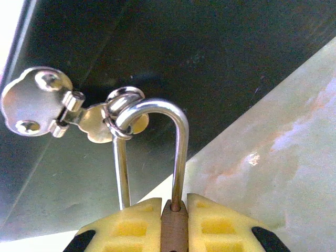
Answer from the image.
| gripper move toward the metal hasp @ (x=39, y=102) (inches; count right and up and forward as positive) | [-1.5, +2.1, -0.5] |
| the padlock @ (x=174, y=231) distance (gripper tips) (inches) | 0.8 |
